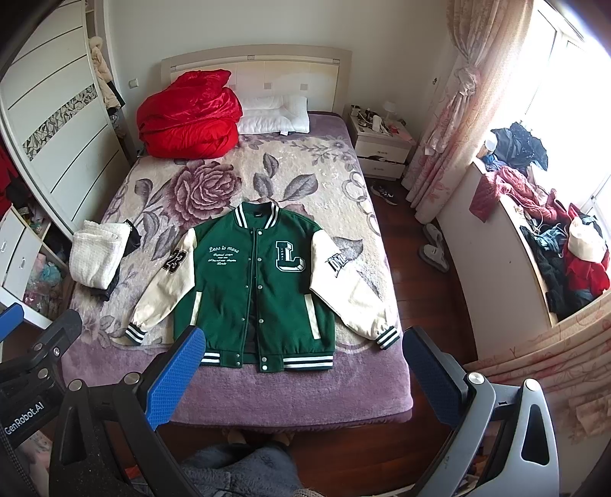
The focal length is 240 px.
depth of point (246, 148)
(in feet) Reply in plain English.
4 feet from the camera.
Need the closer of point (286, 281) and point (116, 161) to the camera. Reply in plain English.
Point (286, 281) is the nearer one.
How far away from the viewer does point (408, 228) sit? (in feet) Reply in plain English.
It's 5 feet away.
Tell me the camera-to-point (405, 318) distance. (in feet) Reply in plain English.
Point (405, 318) sits about 4 feet away.
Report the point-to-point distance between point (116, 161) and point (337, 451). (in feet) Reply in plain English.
Best guess: 8 feet.
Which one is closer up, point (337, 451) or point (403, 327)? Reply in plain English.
Closer: point (337, 451)
